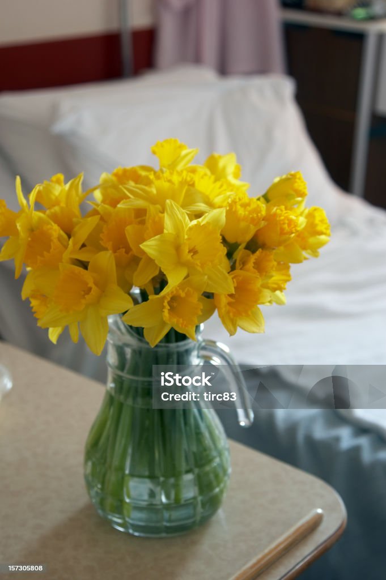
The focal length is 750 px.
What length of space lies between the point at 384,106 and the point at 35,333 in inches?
61.6

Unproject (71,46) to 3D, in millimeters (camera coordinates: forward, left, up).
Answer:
(2039, 333, 665)

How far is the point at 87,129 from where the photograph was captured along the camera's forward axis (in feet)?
5.25

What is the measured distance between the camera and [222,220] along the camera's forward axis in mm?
643

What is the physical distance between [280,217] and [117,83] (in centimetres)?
134

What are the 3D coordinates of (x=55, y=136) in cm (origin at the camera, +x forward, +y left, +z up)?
(159, 29, 33)

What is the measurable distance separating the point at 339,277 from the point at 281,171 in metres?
0.34

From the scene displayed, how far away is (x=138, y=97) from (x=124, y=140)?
16 cm

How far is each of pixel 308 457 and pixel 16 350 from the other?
1.62ft

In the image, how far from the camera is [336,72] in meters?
2.65

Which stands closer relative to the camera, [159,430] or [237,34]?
[159,430]

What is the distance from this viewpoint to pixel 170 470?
75 cm

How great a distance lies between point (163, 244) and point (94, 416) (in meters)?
0.44

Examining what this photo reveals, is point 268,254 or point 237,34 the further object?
point 237,34

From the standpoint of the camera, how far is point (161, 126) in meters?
1.74

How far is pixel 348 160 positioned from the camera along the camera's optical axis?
8.99 ft

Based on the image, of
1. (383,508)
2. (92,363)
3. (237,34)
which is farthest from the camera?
(237,34)

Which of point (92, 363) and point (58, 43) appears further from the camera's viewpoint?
point (58, 43)

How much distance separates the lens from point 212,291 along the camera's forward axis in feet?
2.11

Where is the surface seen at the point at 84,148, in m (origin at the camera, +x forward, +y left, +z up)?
(1.59, 0.23, 0.30)

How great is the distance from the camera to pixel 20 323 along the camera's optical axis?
1.65 m

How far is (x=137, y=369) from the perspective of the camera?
28.8 inches

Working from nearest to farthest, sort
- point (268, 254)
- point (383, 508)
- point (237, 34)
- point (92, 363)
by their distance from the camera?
point (268, 254), point (383, 508), point (92, 363), point (237, 34)
